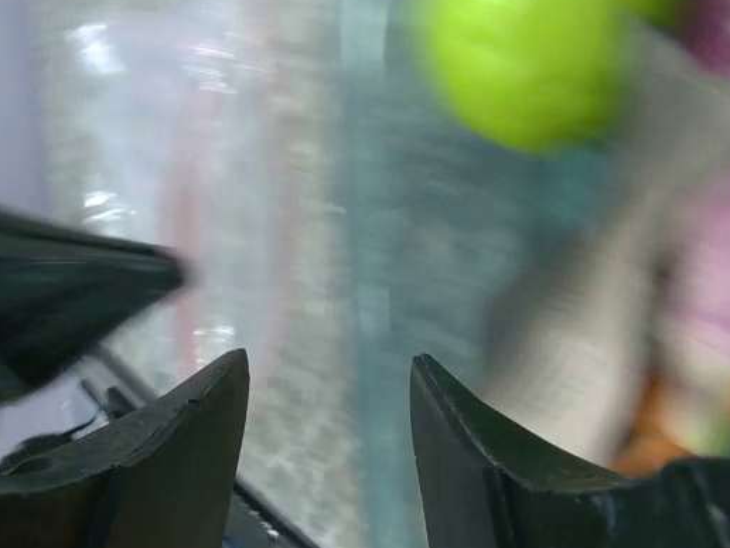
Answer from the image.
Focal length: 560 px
> What is the distance between the camera and the spot at pixel (x=345, y=340)? Use centimetres. Roughly is fine.
Roughly 34 centimeters from the viewpoint.
> Would the lime at (x=526, y=43) be farther from the viewpoint than the spot at pixel (x=177, y=68)? True or false?
false
> Where along the depth axis is the spot at pixel (x=108, y=180), counting from the camera? Use centimetres. Roughly is fine.
Approximately 55 centimeters.
